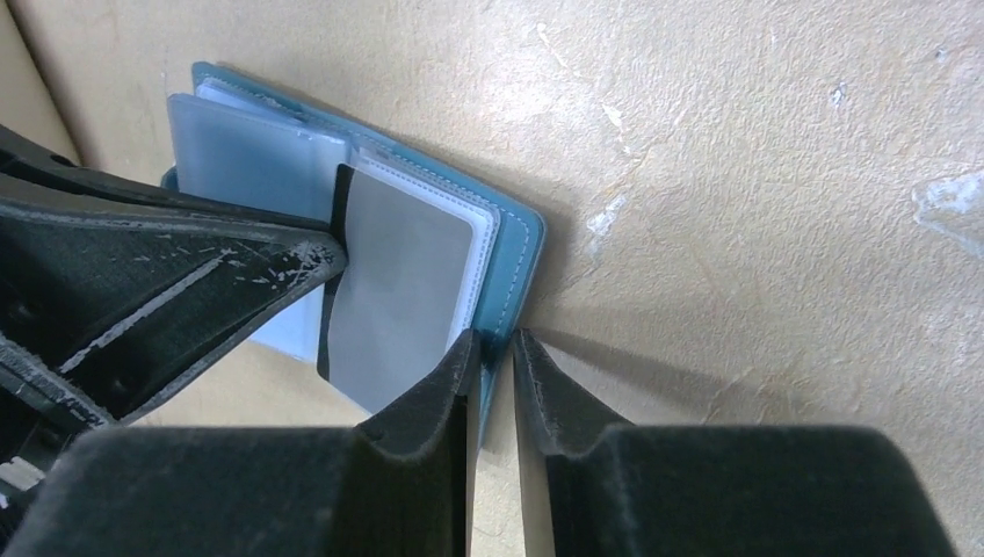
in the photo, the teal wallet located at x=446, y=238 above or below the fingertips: above
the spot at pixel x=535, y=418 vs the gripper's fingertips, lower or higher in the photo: lower
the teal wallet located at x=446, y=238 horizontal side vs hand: left
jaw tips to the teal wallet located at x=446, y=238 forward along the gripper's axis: 2 centimetres
